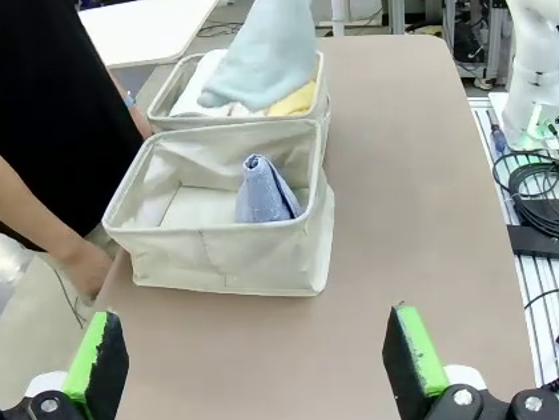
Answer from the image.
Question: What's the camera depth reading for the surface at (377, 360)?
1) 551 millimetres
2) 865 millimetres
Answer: 1)

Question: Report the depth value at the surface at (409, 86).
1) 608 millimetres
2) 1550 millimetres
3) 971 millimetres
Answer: 3)

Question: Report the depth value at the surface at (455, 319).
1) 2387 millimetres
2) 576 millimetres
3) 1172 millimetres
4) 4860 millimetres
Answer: 2)

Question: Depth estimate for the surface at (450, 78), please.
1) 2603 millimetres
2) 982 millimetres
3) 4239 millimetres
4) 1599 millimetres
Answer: 2)

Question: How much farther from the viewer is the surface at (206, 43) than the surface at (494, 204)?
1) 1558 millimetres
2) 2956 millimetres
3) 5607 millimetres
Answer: 2)

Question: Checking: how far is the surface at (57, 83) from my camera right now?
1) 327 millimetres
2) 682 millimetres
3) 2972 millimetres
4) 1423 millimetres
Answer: 2)

